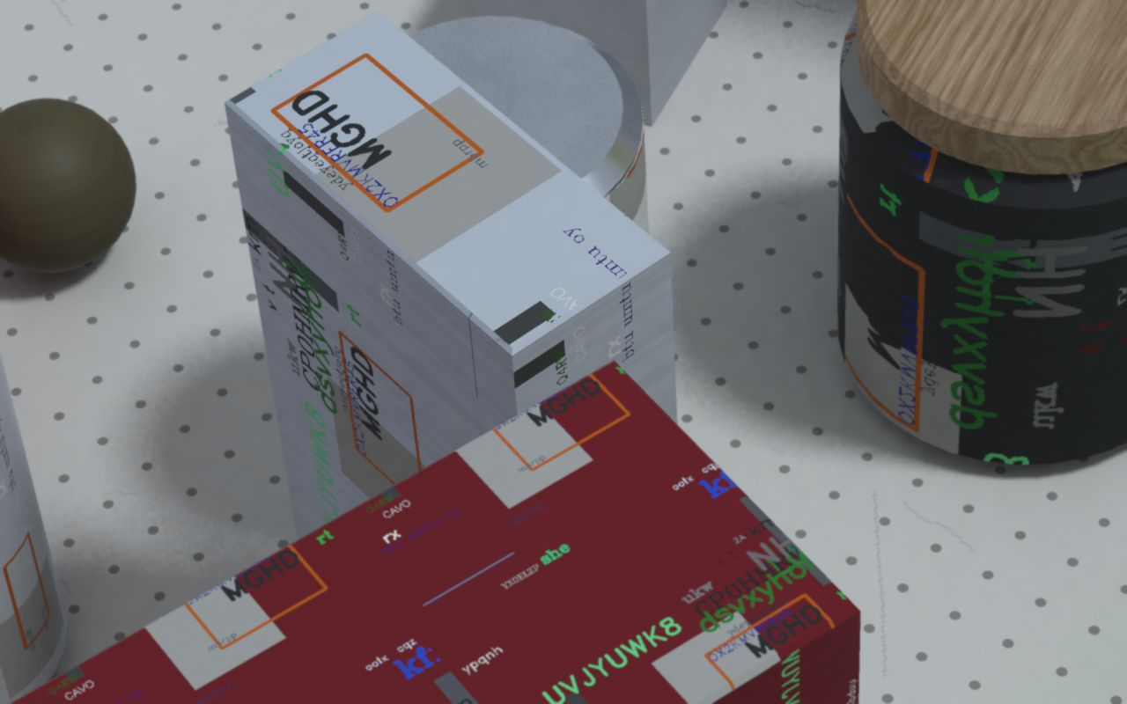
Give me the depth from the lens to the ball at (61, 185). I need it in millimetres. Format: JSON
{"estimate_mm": 865}

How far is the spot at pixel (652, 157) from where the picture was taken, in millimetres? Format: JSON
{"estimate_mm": 912}

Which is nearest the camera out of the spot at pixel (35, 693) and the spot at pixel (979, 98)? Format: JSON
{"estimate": "spot at pixel (35, 693)"}

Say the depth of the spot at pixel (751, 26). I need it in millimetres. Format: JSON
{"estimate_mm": 942}

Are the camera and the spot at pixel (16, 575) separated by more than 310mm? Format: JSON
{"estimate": true}

